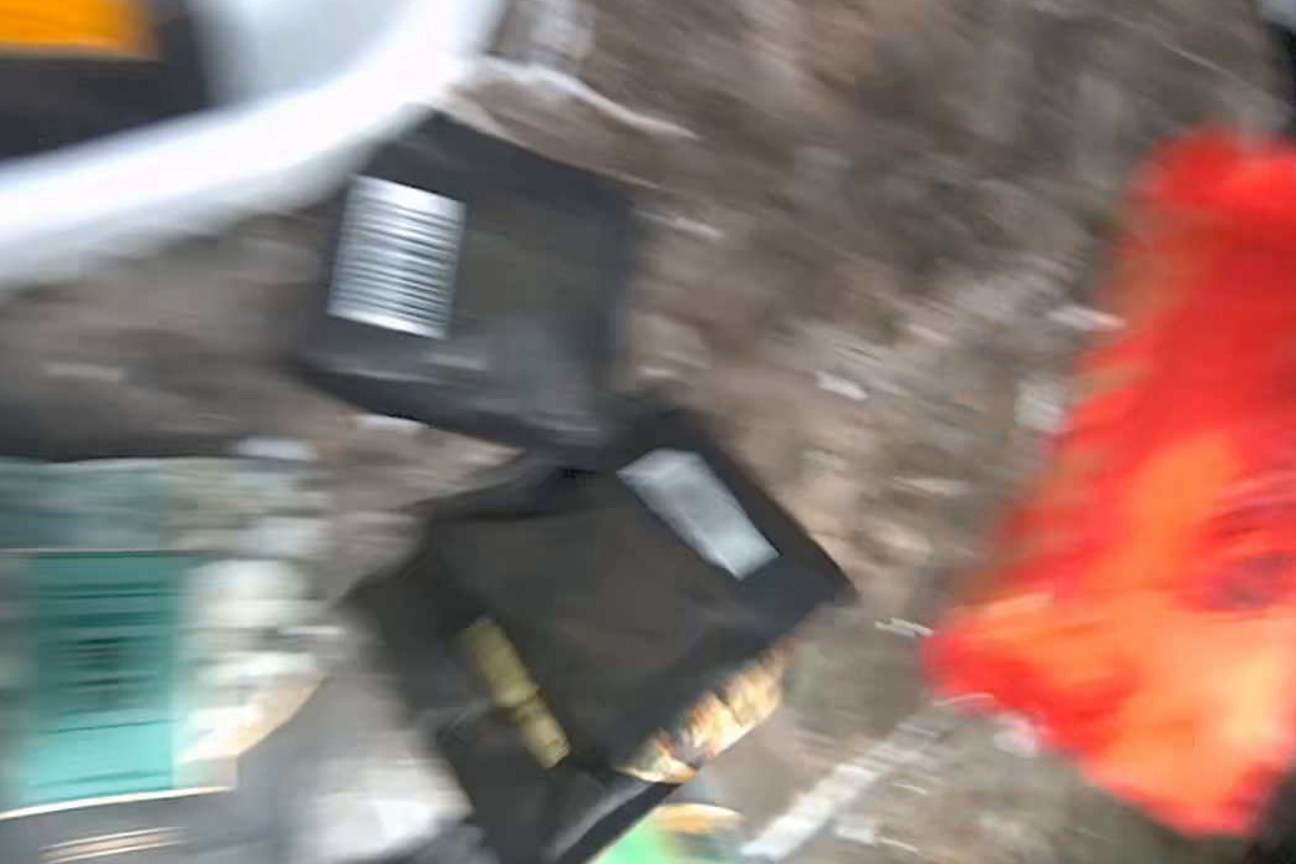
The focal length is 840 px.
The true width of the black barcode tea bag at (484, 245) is 3.1 in.
